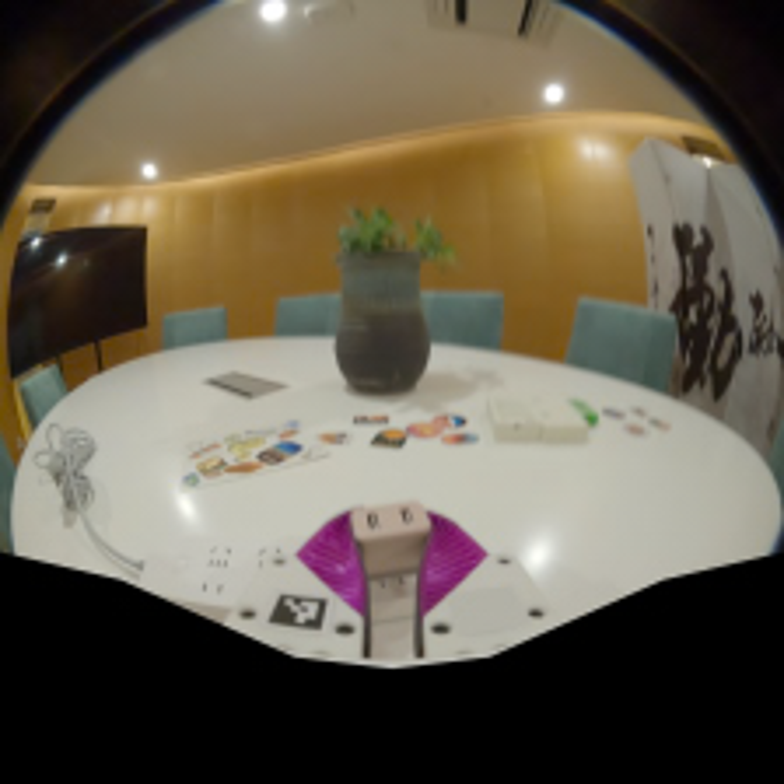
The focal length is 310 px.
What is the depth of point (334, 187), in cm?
270.3
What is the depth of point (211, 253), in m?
2.736
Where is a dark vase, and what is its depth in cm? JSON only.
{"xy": [383, 344], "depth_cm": 56.5}
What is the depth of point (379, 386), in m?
0.598
